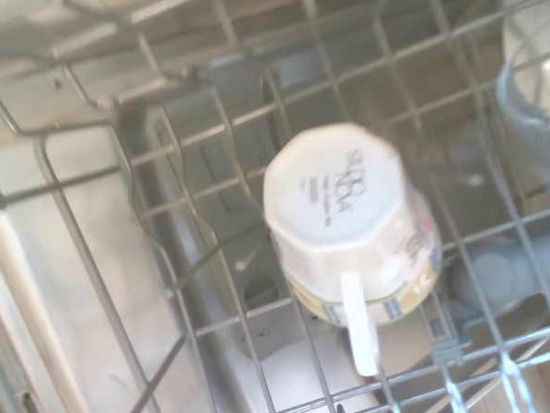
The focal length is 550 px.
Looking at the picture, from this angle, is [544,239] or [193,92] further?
[193,92]

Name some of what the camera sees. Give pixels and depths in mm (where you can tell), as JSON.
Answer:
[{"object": "clear glass", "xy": [537, 73]}, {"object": "white mug", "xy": [343, 221], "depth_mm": 224}]

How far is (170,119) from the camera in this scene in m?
0.423

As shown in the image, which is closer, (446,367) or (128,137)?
(446,367)

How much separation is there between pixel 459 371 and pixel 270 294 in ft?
0.529

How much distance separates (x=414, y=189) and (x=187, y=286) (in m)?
0.239

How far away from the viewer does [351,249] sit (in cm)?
21.8

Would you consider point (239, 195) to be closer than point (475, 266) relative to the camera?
No

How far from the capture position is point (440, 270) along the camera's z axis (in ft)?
1.009

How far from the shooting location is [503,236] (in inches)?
12.43

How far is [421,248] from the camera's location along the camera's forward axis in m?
0.250

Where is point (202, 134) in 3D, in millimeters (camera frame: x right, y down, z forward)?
(-56, -56, 425)

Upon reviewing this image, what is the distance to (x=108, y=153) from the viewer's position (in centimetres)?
41.6

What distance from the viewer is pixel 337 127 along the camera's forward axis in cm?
24.3

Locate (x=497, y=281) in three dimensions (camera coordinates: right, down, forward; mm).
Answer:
(122, 41, 302)

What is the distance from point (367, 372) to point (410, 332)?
0.076 metres

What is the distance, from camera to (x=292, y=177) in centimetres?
23.9

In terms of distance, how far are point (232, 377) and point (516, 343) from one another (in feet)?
0.703
